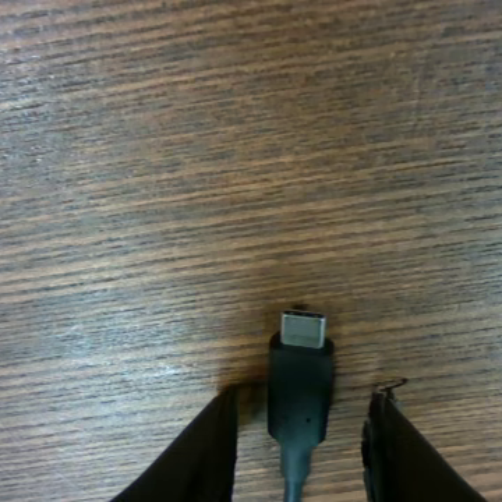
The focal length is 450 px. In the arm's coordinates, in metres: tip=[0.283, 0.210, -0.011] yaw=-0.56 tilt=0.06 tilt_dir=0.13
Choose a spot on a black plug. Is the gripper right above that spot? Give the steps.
Black plug: pixel (301, 364)
Spot straight below the gripper: (301, 416)
Gap right in the image ≈ 0.001 m
Gap up in the image ≈ 0.016 m
Image right, in the arm's axes = (cos(yaw), sin(yaw)) = (cos(-0.56), sin(-0.56)) = (0.847, -0.531)
Image up, in the arm's axes = (-sin(yaw), cos(yaw)) = (0.531, 0.847)
Move = gap right × image right + gap up × image up = 0.001 × (0.847, -0.531) + 0.016 × (0.531, 0.847) = (0.009, 0.013) m
Target = tip + move = (0.283, 0.210) + (0.009, 0.013) = (0.292, 0.223) m
Distance to move = √(0.009² + 0.013²) = 0.016 m
Lined up (within 0.02 m)? 0.016 < 0.02, so yes
